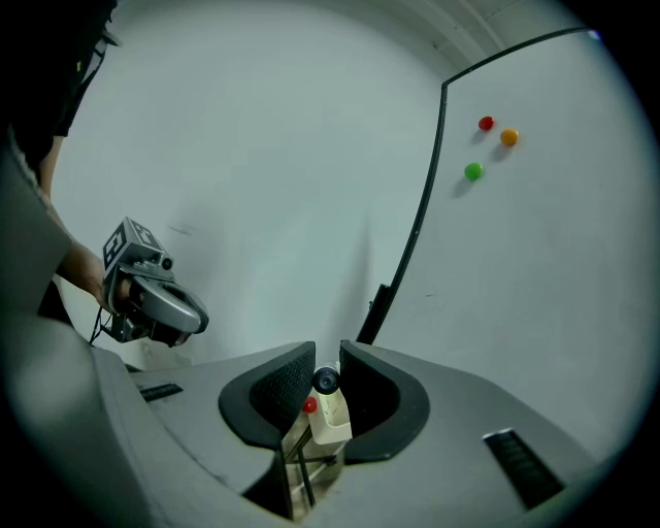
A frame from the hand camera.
The marker at 325,380 is at a depth of 92 millimetres.
The marker at 325,380 and the point at 470,220 are 251 millimetres apart.
The point at 200,237 and the point at 324,168 are 574 millimetres apart.
The camera depth at the point at 200,237 is 510 millimetres.
Straight-line distance, the point at 226,337 to the point at 352,260: 707 millimetres.
By my estimate, the point at 324,168 is 586 millimetres from the camera.
The camera sees the point at 366,239 at a depth of 712 millimetres.
The distance separating the point at 462,307 and the point at 366,239 is roughly 581 millimetres.
